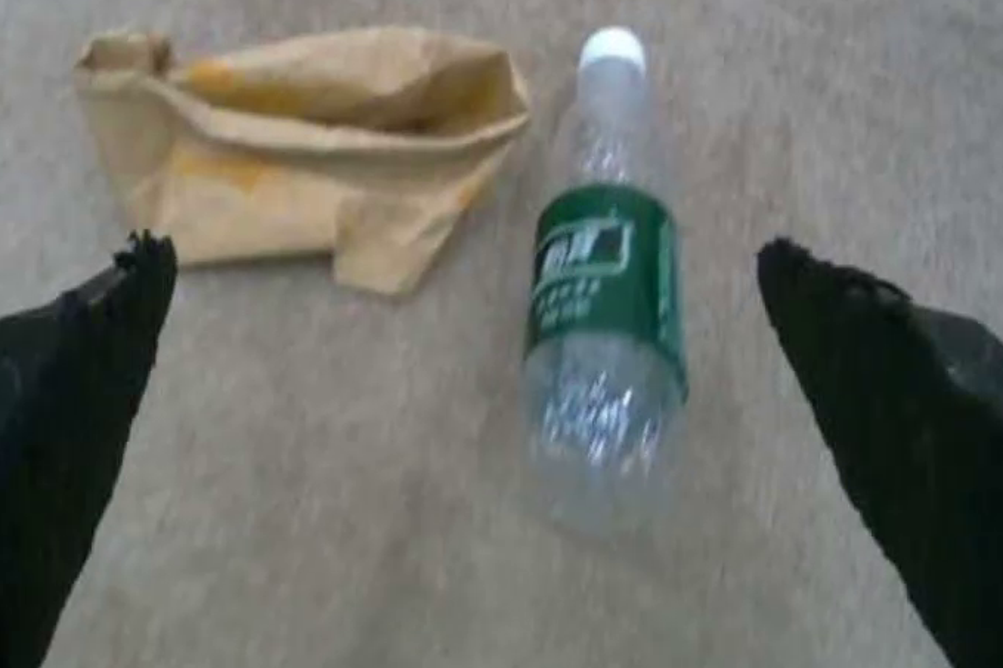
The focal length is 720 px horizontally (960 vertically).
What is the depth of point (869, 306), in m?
0.10
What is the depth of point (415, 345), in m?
0.31
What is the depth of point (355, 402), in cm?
30.2
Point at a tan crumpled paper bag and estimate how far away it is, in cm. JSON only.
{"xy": [300, 155], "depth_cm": 31.1}
